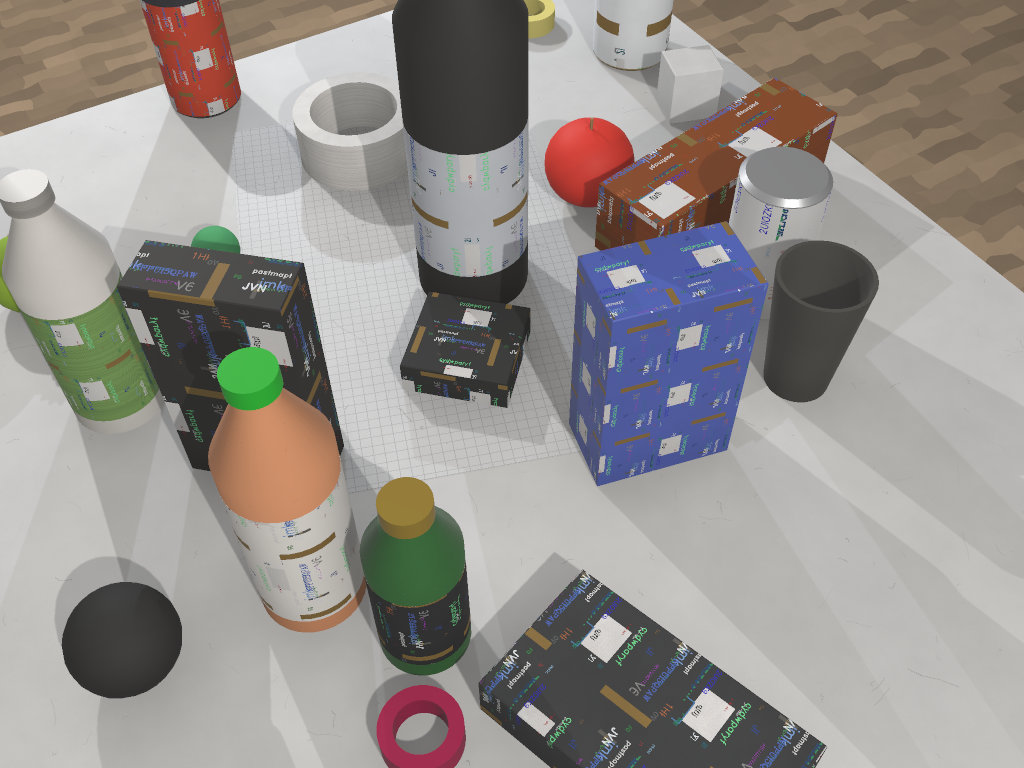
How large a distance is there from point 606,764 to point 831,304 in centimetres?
36.7

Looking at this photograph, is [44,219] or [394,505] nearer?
[394,505]

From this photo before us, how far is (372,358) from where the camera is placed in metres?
0.81

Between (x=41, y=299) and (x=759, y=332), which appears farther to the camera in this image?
(x=759, y=332)

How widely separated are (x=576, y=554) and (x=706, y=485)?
0.11 meters

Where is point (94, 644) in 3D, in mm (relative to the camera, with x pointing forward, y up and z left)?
(596, -145, 233)

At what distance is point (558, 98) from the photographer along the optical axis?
1016 millimetres

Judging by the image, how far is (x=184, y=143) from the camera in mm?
977

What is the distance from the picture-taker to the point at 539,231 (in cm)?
89.8

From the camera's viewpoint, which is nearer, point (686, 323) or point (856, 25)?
point (686, 323)

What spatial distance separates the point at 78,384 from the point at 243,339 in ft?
0.57

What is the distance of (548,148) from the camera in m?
0.89

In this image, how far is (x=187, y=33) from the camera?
3.047 feet

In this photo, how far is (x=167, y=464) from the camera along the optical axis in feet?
2.46

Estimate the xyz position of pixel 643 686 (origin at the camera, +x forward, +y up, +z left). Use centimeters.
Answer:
(60.2, -17.0, -7.4)

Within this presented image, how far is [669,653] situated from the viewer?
24.20 inches

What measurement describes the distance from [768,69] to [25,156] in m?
1.79
